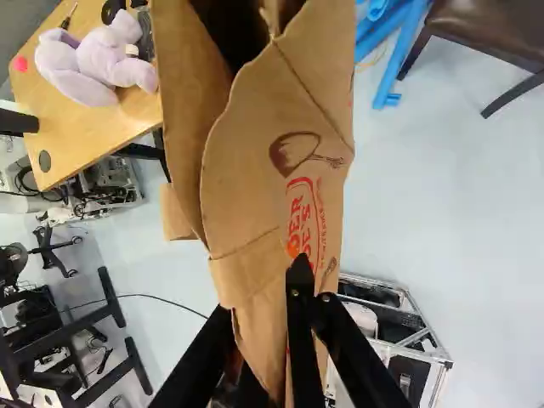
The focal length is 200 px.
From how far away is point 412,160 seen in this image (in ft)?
3.437

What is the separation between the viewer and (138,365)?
1826 mm

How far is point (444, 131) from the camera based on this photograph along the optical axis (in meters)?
0.989

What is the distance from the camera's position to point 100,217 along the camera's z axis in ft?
5.431

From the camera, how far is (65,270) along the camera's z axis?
1943 millimetres

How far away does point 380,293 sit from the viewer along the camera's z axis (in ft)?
3.537

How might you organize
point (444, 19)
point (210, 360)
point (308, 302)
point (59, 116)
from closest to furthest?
point (210, 360)
point (308, 302)
point (444, 19)
point (59, 116)

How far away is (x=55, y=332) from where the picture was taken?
1.450 metres

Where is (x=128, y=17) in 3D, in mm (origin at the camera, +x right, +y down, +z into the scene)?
(-425, -548, 549)

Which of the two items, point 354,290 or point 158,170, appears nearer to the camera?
point 354,290

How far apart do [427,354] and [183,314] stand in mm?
1669

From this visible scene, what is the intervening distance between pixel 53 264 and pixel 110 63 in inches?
101.87

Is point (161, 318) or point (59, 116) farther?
point (161, 318)

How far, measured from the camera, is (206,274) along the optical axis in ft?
5.020

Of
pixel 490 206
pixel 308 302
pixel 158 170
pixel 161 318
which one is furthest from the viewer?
pixel 161 318

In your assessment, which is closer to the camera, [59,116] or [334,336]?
[334,336]

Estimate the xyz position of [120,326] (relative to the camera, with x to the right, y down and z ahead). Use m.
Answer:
(-1.477, 1.071, 1.852)

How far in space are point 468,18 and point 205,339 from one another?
3.328ft

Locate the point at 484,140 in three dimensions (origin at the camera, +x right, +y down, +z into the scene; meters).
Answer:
(0.981, -0.340, 0.946)

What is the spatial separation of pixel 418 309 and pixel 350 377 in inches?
41.06

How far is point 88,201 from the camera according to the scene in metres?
1.227

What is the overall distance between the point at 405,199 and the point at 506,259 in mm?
562

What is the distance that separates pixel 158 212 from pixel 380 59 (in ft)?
5.740
